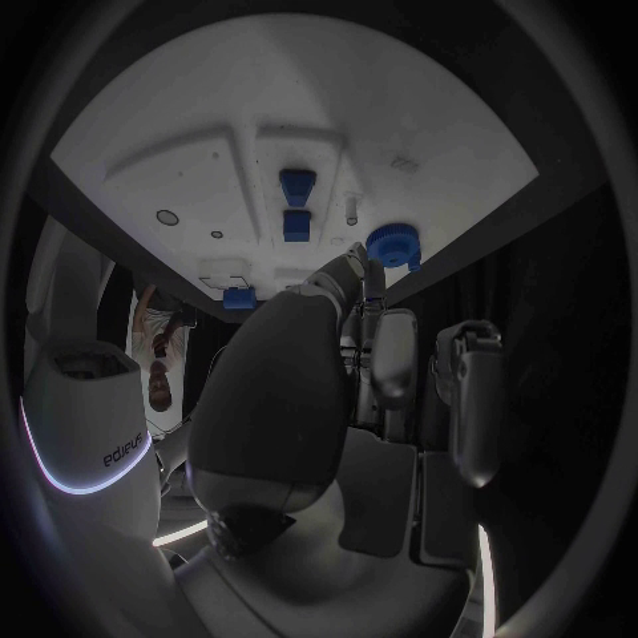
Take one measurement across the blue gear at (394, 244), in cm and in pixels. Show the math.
Real size ≈ 4.3 cm
Opposite edges: (394, 223), (394, 266)
Size in pixels = 266 − 223 = 43 px
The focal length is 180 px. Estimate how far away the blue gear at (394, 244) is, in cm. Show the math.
Distance = focal length × real size ÷ size in pixels = 180 × 4.3 ÷ 43 = 18.0 cm
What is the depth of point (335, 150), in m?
0.089
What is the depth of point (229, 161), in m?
0.088
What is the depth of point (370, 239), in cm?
18.4
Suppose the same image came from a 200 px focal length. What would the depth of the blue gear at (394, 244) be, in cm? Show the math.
Distance = focal length × real size ÷ size in pixels = 200 × 4.3 ÷ 43 = 20.0 cm
